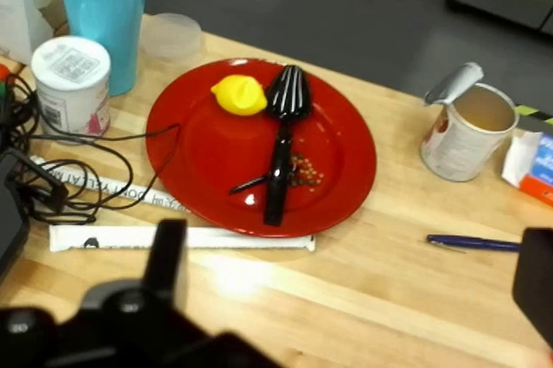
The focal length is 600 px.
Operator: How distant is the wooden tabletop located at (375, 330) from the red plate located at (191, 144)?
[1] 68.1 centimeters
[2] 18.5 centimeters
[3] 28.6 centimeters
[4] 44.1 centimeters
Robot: 3
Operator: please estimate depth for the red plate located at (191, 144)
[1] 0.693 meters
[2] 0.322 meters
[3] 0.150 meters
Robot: 1
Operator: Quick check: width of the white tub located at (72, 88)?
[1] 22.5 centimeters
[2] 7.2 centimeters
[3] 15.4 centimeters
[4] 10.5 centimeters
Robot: 2
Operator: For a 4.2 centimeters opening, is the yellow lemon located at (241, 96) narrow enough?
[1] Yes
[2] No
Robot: 2
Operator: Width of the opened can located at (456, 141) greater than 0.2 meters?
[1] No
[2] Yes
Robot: 1
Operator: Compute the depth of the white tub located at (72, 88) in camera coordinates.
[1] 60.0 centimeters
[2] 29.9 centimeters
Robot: 1
